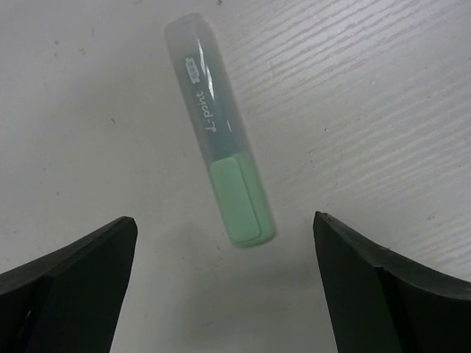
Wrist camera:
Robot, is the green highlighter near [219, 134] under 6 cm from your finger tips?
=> yep
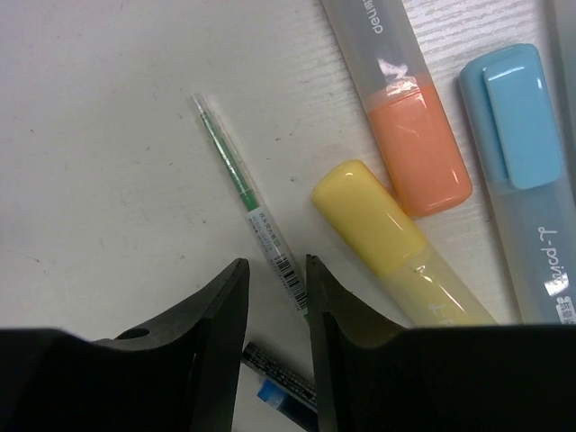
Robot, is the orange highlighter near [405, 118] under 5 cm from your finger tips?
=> nope
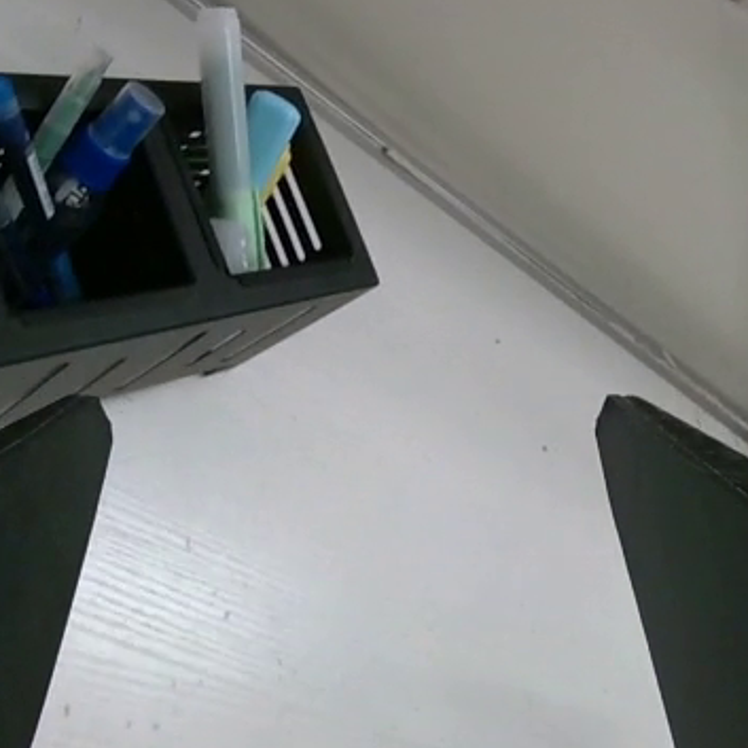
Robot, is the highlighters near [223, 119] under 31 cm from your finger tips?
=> yep
